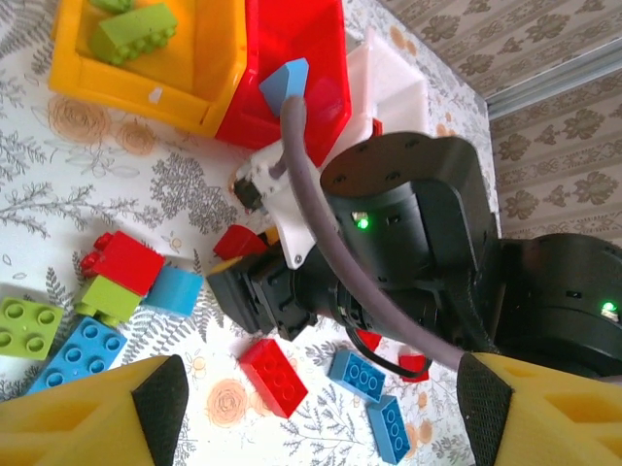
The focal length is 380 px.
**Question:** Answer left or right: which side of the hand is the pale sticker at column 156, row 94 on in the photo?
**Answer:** Left.

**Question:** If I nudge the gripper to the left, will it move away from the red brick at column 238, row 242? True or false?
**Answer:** False.

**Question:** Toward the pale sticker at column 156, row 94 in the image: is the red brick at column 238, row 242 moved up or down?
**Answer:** Up.

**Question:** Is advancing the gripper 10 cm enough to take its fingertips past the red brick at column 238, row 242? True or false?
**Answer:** False.

